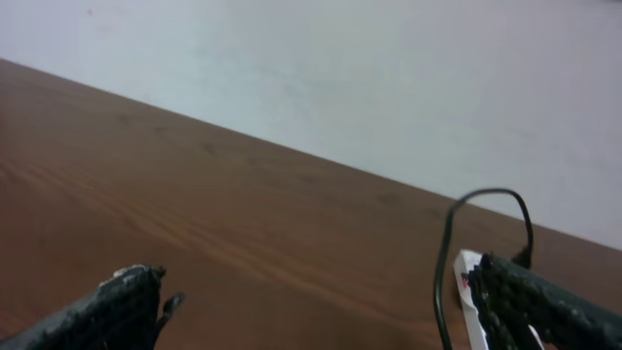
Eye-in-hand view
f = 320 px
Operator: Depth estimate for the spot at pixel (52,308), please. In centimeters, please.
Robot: 26.1 centimeters.
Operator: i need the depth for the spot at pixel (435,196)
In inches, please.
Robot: 23.1 inches.
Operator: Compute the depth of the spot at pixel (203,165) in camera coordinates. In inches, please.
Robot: 20.6 inches.
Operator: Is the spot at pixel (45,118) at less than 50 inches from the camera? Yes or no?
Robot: Yes.
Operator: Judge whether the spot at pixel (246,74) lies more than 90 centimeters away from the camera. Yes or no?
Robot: No.
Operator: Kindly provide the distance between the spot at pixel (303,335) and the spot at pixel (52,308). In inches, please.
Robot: 8.4 inches.
